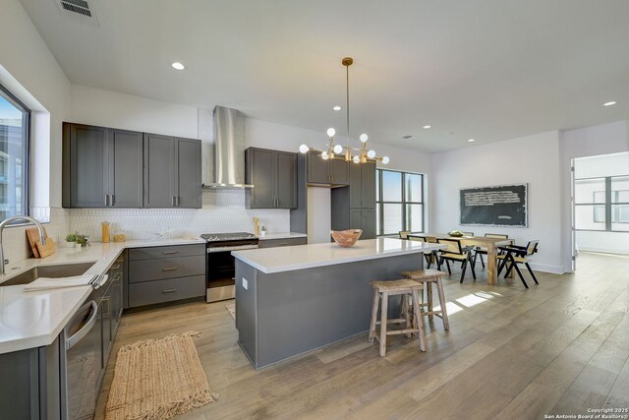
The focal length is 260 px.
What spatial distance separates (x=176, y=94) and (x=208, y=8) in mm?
1919

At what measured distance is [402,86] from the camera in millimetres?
3463

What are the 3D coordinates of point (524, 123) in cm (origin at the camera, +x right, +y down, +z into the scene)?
(399, -165, 497)

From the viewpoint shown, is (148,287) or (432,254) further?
(432,254)

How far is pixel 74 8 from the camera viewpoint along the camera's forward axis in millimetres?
2150

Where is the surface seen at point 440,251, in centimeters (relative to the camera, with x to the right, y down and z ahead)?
(264, 86, 546)

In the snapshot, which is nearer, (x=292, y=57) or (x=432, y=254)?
(x=292, y=57)

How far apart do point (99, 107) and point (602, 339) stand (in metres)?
6.48

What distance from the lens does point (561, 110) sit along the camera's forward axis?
14.2 ft

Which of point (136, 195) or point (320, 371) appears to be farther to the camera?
point (136, 195)

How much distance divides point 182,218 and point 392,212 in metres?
5.17

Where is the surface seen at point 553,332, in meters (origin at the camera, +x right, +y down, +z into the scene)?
(2.54, 1.30, 2.77)

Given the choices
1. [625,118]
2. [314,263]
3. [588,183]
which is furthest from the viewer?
[588,183]

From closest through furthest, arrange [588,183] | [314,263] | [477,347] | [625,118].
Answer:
1. [314,263]
2. [477,347]
3. [625,118]
4. [588,183]

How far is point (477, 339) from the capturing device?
264 centimetres

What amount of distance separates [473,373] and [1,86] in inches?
175

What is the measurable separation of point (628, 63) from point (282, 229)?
200 inches

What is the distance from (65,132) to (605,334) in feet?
21.1

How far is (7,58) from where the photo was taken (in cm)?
194

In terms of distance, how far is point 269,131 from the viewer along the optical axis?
193 inches

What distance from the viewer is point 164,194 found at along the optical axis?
3.73 metres

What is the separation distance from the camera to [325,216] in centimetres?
559

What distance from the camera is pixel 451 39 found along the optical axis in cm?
253
